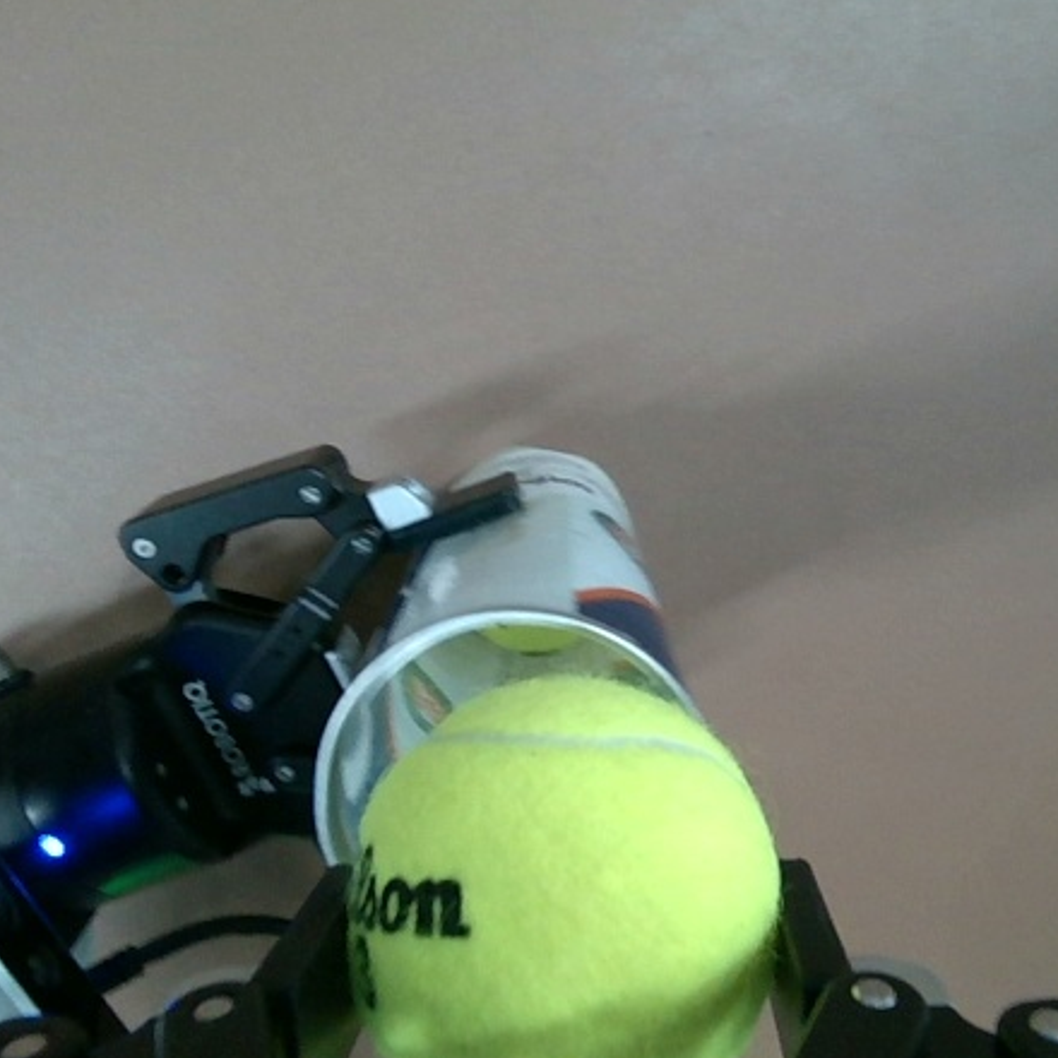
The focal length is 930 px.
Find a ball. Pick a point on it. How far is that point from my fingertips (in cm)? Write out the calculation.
Where the fingertips would meet: pixel (569, 898), depth ≈ 16.4 cm
Ball: pixel (563, 910), depth ≈ 12.0 cm
Ahead = object depth - fingertip depth = 12.0 - 16.4 = -4.4 cm
Right of the fingertips ≈ 0.2 cm
Down from the fingertips ≈ -1.4 cm
Straight-line distance = √(ahead² + right² + down²) = √((-4.4)² + 0.2² + (-1.4)²) = 4.6 cm
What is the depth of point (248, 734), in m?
0.249
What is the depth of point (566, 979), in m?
0.118
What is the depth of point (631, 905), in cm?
12.1
